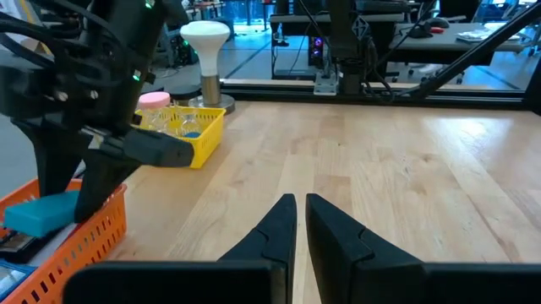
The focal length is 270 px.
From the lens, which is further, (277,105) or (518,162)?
(277,105)

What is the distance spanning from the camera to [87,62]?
202 mm

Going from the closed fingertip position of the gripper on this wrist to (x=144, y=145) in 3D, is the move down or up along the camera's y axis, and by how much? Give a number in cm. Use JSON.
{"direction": "up", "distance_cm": 2.6}

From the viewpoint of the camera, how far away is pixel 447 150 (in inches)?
16.87

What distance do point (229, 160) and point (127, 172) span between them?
0.19 metres

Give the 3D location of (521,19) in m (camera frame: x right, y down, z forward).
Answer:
(0.441, -0.241, 0.483)

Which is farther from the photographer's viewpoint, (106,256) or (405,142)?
(405,142)

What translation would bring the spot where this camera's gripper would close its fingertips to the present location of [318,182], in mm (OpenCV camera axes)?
(51, 18, 259)

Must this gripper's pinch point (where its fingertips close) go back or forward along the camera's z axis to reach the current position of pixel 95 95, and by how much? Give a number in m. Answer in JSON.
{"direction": "forward", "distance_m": 0.100}

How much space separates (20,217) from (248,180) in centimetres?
23.3

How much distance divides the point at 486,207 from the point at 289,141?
0.28m

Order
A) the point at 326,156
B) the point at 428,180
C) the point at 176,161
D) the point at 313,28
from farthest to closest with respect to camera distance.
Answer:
the point at 313,28
the point at 326,156
the point at 428,180
the point at 176,161

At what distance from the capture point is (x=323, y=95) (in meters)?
0.62

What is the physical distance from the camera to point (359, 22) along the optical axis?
1.735 ft

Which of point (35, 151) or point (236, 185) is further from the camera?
point (236, 185)

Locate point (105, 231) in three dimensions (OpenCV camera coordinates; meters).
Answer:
(-0.160, 0.073, 0.259)

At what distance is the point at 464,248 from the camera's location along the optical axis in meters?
0.27

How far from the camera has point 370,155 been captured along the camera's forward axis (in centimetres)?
42.3

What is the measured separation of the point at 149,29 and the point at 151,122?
22.1 cm

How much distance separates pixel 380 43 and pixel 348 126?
57.0 cm

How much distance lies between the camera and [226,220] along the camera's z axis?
311 mm

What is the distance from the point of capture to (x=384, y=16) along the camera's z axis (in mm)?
877

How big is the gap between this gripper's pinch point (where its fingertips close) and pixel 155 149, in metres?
0.13

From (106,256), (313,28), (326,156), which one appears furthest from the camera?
(313,28)

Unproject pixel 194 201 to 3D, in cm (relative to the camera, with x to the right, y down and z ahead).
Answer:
(-9.8, 5.8, 34.3)

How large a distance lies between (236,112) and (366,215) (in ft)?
1.22

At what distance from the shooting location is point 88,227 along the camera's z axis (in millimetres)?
237
